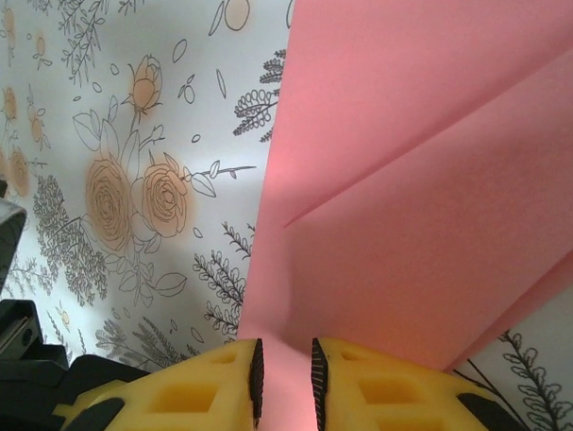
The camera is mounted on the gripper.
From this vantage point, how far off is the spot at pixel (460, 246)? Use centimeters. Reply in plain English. The spot at pixel (460, 246) has a depth from the camera of 7.2 centimeters.
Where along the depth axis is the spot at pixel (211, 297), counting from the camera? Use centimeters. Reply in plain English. The spot at pixel (211, 297) has a depth from the camera of 12.0 centimeters.
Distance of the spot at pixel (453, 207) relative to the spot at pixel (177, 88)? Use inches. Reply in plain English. As the crow flies, the spot at pixel (177, 88) to the spot at pixel (453, 207) is 3.5 inches.
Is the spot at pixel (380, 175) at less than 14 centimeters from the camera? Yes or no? Yes
